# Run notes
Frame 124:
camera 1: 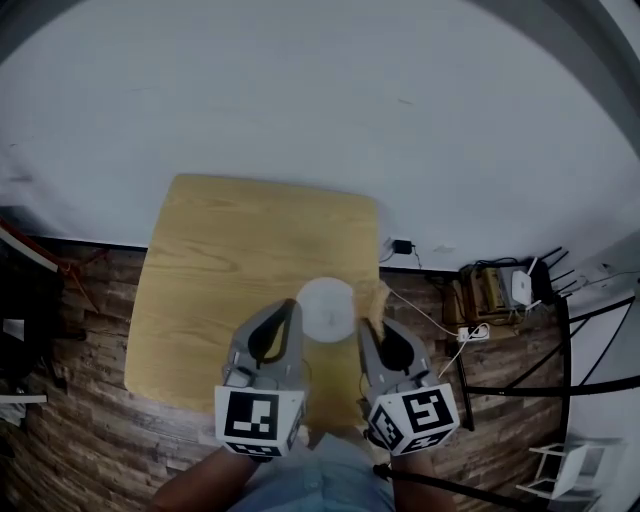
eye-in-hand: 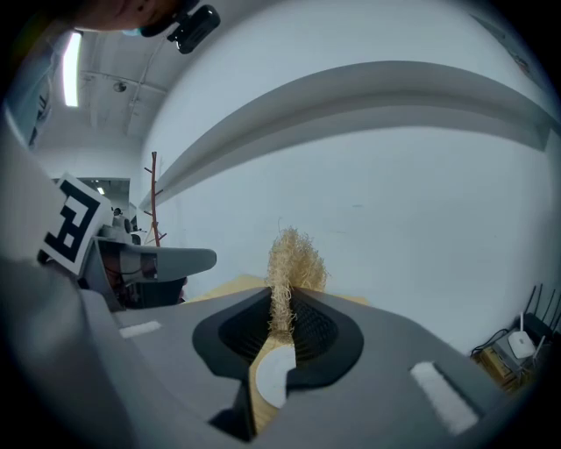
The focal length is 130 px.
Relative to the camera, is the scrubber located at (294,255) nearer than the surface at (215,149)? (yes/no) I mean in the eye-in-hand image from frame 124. yes
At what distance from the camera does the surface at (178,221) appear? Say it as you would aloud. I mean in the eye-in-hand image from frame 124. one hundred five centimetres
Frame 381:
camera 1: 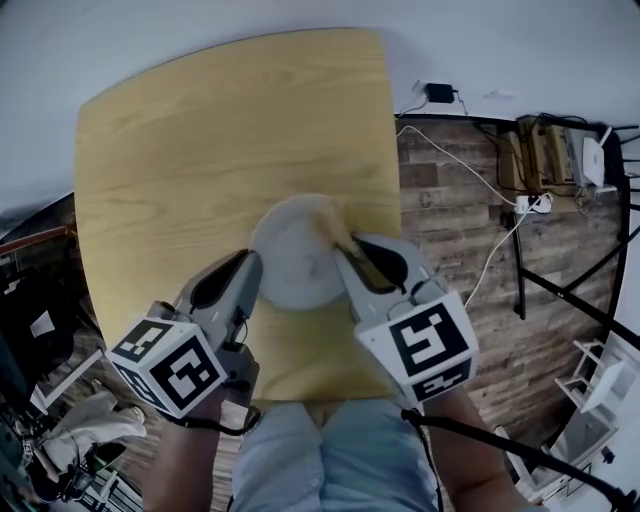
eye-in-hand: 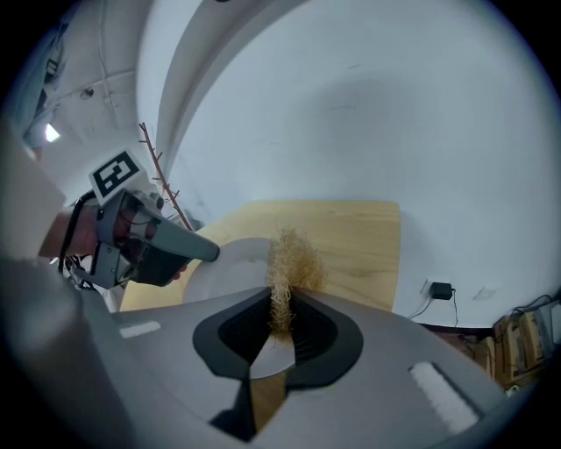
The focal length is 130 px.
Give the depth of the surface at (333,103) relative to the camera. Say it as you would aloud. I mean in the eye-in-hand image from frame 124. thirty-eight centimetres
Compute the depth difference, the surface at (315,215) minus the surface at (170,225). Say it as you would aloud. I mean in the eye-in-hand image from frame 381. nineteen centimetres
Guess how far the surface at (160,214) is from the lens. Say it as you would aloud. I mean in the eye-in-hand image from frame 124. one hundred thirty-five centimetres
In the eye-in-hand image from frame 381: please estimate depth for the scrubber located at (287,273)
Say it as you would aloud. ten centimetres
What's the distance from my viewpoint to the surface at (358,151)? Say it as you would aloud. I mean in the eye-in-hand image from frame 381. twenty-six centimetres
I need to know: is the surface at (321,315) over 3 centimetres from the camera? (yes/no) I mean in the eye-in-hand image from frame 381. yes
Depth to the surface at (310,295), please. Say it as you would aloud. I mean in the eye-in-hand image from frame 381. eight centimetres
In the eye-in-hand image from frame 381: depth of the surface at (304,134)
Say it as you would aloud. thirty-one centimetres
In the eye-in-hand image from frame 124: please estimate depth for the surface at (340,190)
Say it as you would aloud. forty-one centimetres
